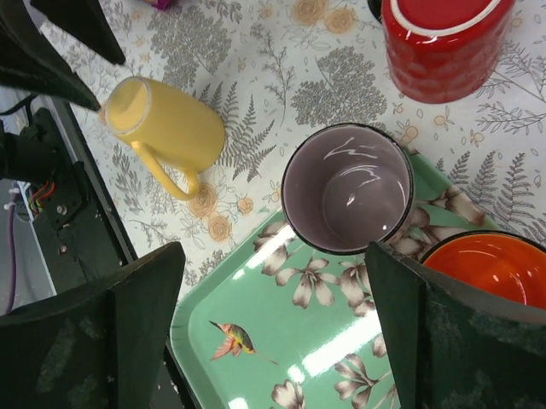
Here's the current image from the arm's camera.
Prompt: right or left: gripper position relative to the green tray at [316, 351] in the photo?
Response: left

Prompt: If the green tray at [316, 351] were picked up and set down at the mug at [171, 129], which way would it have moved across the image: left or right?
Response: left

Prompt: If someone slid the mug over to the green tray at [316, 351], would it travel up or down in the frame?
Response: down

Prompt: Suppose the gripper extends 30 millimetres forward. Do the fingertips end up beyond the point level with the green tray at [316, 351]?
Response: Yes.

